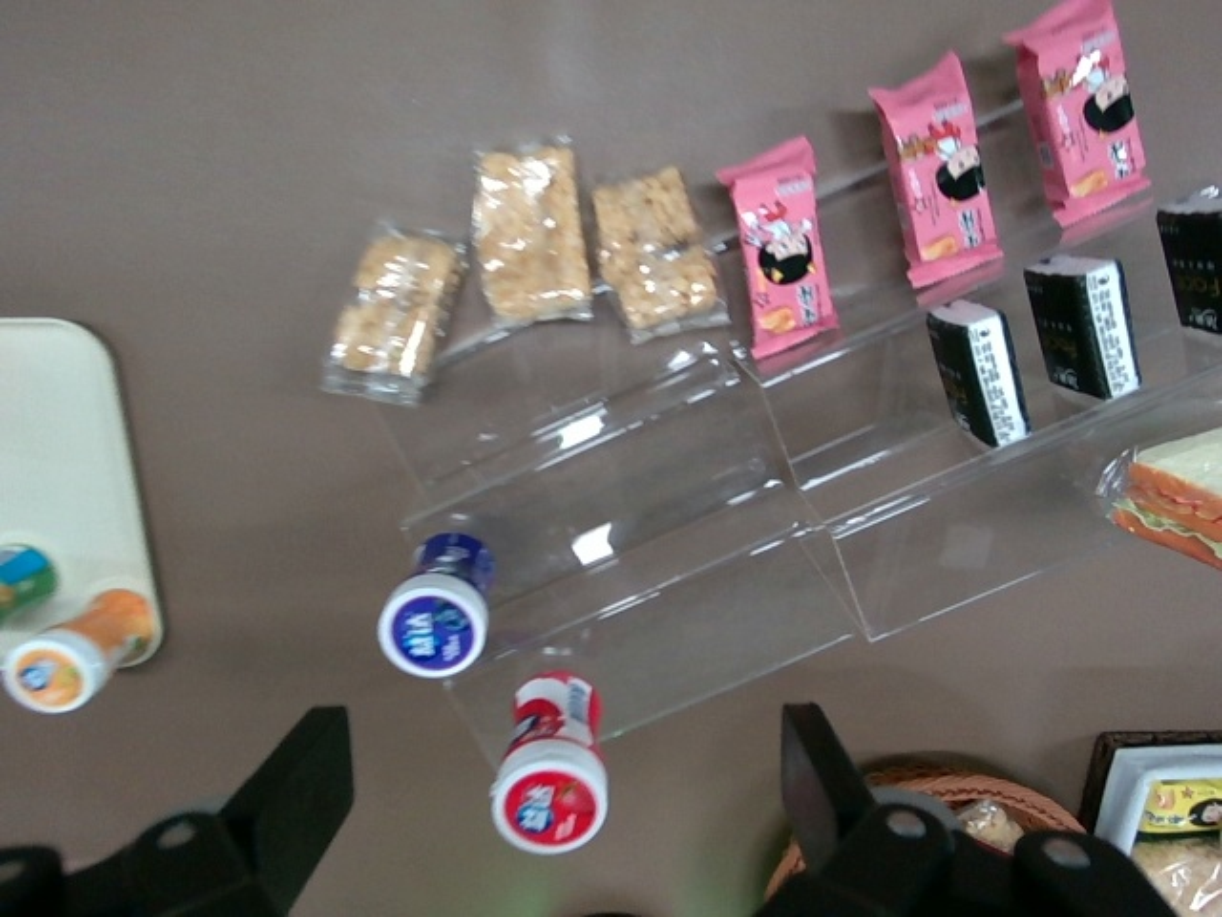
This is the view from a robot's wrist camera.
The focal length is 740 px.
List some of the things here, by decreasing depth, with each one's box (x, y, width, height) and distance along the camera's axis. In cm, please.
brown wicker basket: [766, 762, 319, 138]; 58.2 cm
clear acrylic display stand: [378, 105, 844, 653]; 56.1 cm
white tray: [0, 319, 162, 348]; 53.2 cm
green bottle: [0, 544, 57, 75]; 52.8 cm
orange and white bottle: [4, 588, 151, 125]; 48.3 cm
pink snack packet: [716, 138, 122, 221]; 43.6 cm
pink snack packet: [869, 52, 133, 236]; 43.0 cm
pink snack packet: [1004, 0, 145, 227]; 42.4 cm
black box: [1023, 256, 117, 143]; 38.7 cm
black box: [926, 300, 105, 147]; 38.6 cm
wrapped sandwich: [1100, 428, 122, 141]; 37.3 cm
red and white bottle: [491, 672, 116, 182]; 34.9 cm

